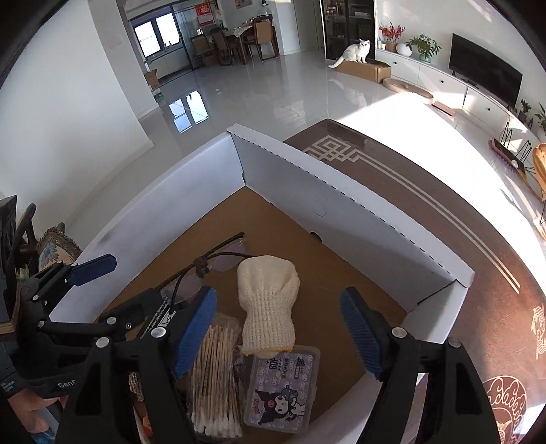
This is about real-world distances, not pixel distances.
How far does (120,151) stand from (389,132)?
2.108 meters

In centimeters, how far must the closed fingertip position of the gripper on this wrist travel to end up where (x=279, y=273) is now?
6.6

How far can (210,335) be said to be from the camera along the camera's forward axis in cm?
17.9

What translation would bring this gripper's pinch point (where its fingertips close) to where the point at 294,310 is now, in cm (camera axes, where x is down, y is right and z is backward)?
(4.3, 1.7, -8.0)

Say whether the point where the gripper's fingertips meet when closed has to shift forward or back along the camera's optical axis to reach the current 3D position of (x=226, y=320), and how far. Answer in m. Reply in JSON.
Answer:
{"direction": "forward", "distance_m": 0.065}

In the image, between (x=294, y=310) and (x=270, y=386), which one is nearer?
(x=270, y=386)

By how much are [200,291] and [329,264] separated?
16.1 centimetres

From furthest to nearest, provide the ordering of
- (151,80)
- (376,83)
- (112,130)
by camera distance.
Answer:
(151,80) > (376,83) > (112,130)

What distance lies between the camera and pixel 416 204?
0.254 m

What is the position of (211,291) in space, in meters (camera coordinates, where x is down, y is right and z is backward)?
(0.031, -0.036, -0.107)

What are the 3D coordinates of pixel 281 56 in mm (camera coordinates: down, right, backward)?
(-3247, 67, -2806)

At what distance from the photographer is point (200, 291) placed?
10.4cm

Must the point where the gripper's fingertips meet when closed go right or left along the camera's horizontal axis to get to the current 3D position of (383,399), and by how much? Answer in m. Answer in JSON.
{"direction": "right", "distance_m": 0.030}

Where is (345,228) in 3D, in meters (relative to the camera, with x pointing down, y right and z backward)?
(-0.006, 0.064, -0.188)

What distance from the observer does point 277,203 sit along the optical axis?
26.9 centimetres

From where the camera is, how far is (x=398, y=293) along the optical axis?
181 mm

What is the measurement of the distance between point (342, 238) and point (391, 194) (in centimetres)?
13.5

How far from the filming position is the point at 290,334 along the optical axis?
0.165 meters

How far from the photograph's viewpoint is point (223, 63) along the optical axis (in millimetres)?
2999

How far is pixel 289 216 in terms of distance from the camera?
0.268m

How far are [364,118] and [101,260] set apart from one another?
1683mm

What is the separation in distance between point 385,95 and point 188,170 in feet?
7.089

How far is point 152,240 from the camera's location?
250 millimetres

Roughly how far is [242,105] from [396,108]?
141.4cm

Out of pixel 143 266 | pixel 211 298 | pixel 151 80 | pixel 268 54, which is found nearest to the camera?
pixel 211 298

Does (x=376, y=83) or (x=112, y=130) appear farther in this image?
(x=376, y=83)

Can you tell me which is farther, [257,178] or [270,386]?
[257,178]
